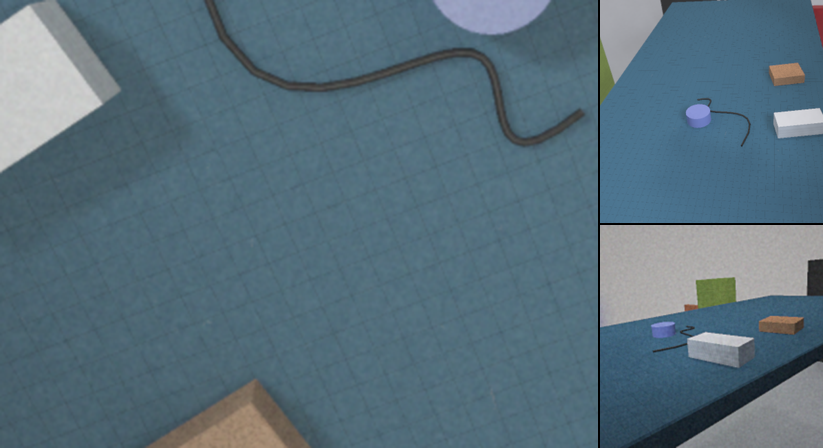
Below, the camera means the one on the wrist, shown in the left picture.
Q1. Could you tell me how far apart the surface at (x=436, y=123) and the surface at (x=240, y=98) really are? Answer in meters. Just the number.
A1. 0.085

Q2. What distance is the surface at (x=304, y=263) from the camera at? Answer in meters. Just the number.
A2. 0.415

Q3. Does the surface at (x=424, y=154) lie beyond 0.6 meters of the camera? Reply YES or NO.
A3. NO

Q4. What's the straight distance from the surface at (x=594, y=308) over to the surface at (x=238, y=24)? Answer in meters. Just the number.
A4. 0.207

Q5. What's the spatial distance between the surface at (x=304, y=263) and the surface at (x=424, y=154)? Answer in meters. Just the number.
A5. 0.074

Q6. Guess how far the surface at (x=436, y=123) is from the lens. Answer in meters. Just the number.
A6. 0.390

